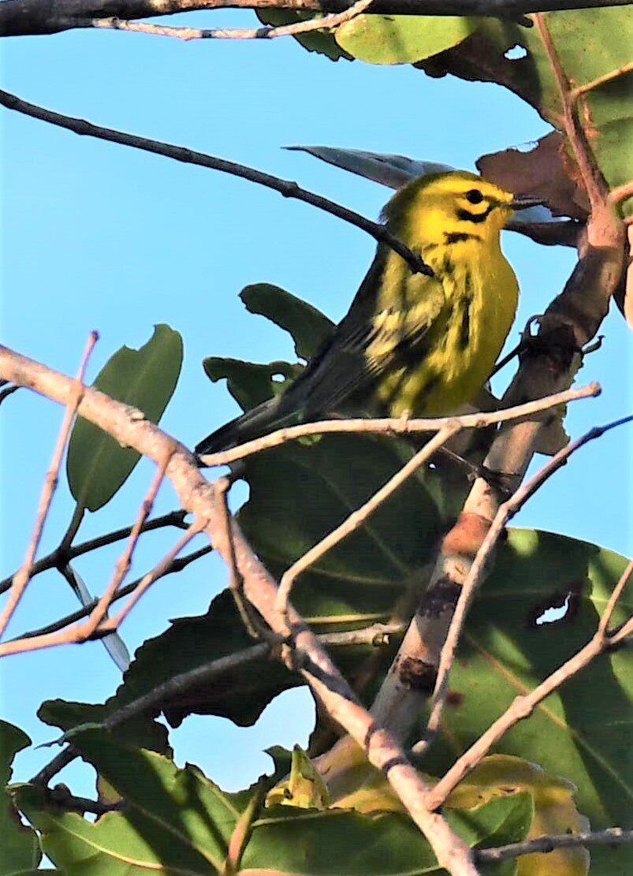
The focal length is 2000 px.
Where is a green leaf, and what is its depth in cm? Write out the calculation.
Pixel: (136, 391)
Endpoints: (77, 503), (168, 326)
Size in the image = √((168 - 77)² + (503 - 326)²) = 199 px
True size ≈ 5.1 cm
Distance from the camera = focal length × true size / size in the image = 2000 × 5.1 / 199 = 51.3 cm
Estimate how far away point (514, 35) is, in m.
0.555
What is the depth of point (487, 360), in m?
0.658
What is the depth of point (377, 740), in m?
0.363
